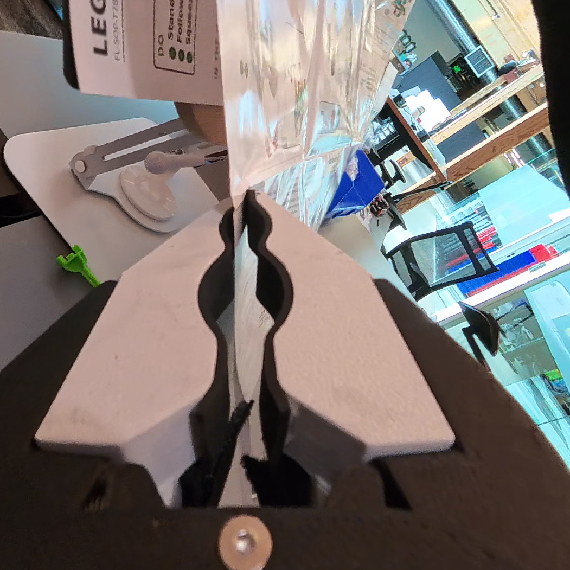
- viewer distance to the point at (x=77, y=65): 11.9 cm.
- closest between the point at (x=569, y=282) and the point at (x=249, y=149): The point at (x=249, y=149).
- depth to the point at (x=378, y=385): 7.5 cm.
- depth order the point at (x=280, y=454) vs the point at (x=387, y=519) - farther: The point at (x=280, y=454).
